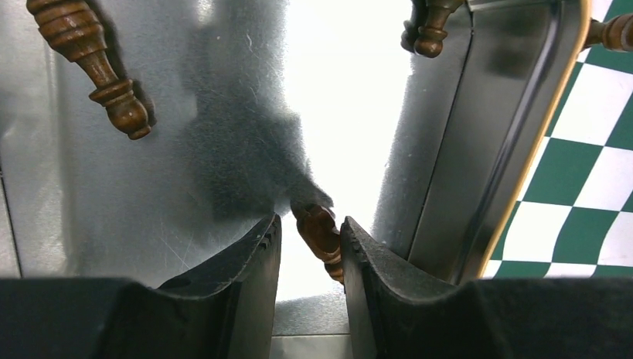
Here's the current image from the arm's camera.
Question: please estimate depth for the spot at pixel (11, 49)
Report lengths in cm.
Answer: 11.3

Question: I'd like the distance from the camera to the spot at pixel (630, 42). Report lengths in cm.
Answer: 12.8

Question: What distance is the spot at pixel (94, 242) from the camera at? Report lengths in cm.
Answer: 14.6

Question: What's the 3D distance the spot at pixel (147, 349) to the spot at pixel (222, 262)? Report lengths in cm.
Answer: 5.0

